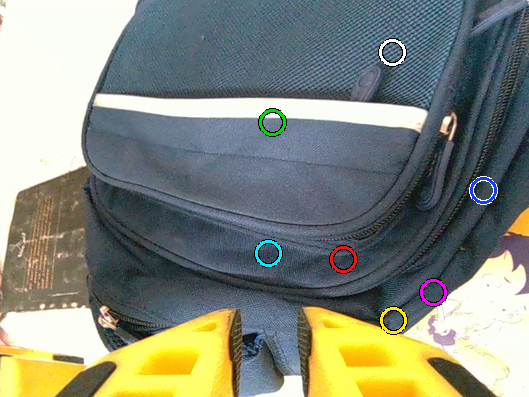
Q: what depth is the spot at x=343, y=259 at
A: approximately 150 mm
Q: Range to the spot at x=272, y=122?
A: approximately 161 mm
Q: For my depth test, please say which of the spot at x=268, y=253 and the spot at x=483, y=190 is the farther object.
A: the spot at x=268, y=253
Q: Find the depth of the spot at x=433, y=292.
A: approximately 144 mm
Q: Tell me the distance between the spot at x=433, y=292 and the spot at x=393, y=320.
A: approximately 21 mm
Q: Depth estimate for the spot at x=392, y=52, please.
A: approximately 143 mm
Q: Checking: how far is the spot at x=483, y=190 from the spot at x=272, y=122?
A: approximately 97 mm
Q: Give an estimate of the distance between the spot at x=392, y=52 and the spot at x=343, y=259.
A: approximately 94 mm
